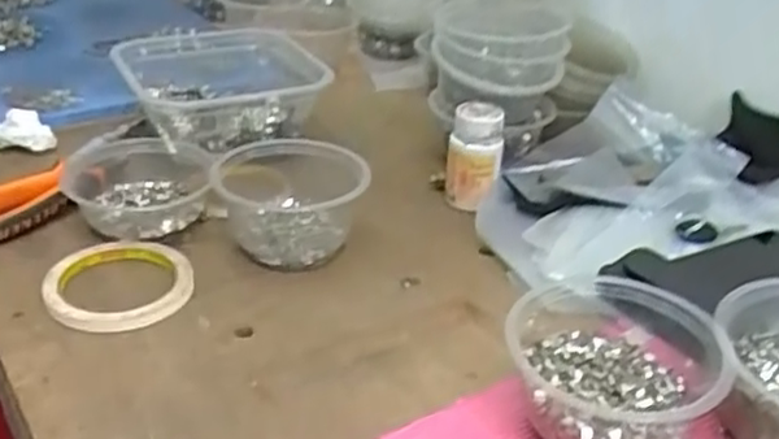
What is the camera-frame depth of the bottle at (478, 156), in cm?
68.9
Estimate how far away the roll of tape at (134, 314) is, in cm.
56.9
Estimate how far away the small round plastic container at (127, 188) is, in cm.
65.8
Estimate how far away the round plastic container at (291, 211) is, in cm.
63.5
